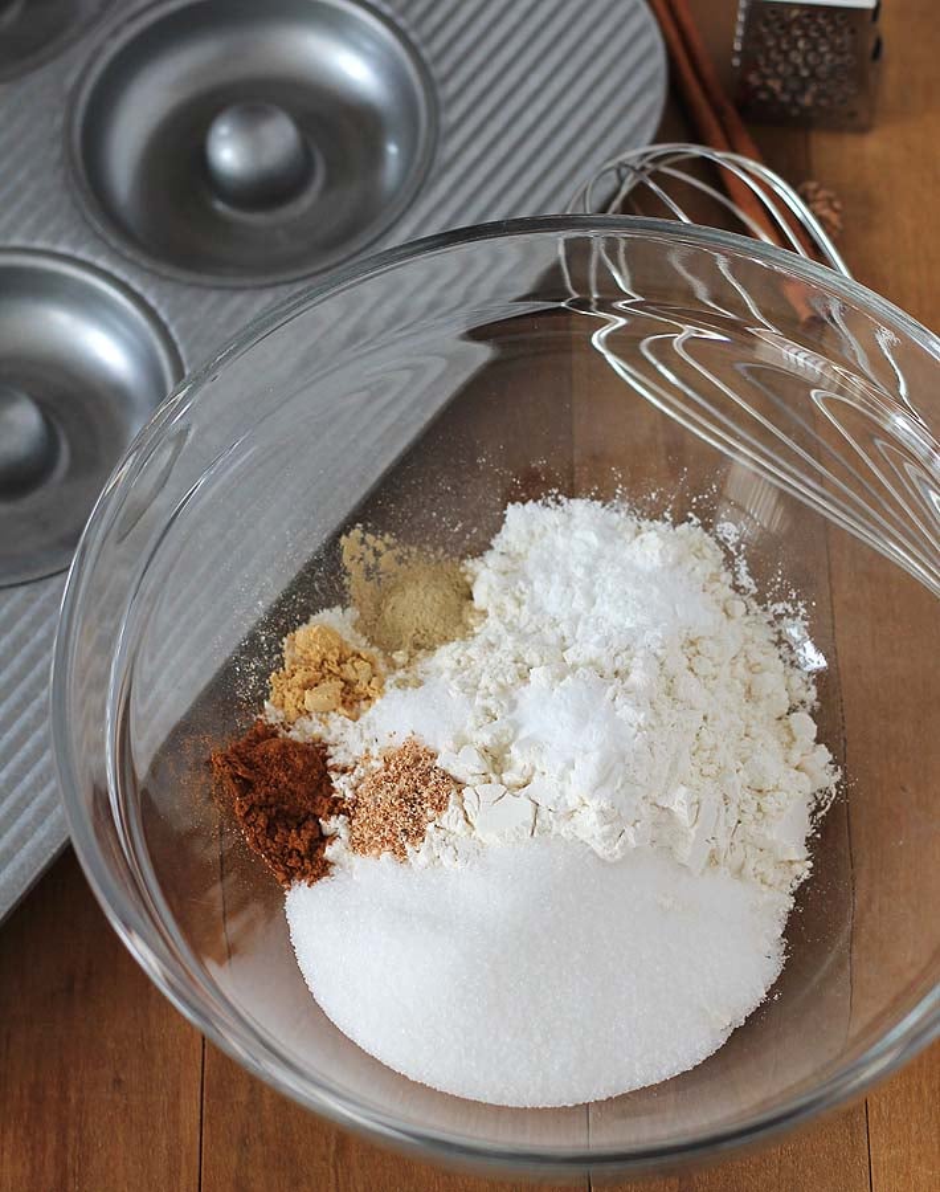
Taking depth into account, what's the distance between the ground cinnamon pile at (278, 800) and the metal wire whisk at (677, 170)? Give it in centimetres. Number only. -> 19.4
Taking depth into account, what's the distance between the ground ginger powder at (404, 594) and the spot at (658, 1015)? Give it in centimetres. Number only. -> 10.8
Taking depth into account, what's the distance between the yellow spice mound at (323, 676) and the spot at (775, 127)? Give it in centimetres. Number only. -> 19.9
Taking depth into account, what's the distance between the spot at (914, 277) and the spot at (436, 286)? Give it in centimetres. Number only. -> 13.4
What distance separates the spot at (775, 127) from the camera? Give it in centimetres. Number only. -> 54.7
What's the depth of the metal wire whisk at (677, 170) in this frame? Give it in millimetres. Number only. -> 526
